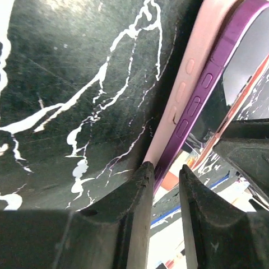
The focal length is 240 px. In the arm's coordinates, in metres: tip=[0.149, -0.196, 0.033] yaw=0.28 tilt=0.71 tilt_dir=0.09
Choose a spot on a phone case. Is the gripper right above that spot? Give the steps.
Phone case: pixel (188, 78)
Where the gripper would land: (165, 165)
Offset right in the picture ≈ 0.021 m
Offset up in the picture ≈ 0.053 m
Picture right, in the arm's axes = (cos(yaw), sin(yaw)) = (cos(0.28), sin(0.28)) = (0.961, 0.276)
Picture up, in the arm's axes = (-sin(yaw), cos(yaw)) = (-0.276, 0.961)
Move = offset right · picture right + offset up · picture up = 0.021 · (0.961, 0.276) + 0.053 · (-0.276, 0.961) = (0.006, 0.057) m
Goal = tip + move = (0.149, -0.196) + (0.006, 0.057) = (0.155, -0.139) m
Length of the move = √(0.006² + 0.057²) = 0.057 m
Lined up (within 0.02 m)? 0.057 ≥ 0.02, so no
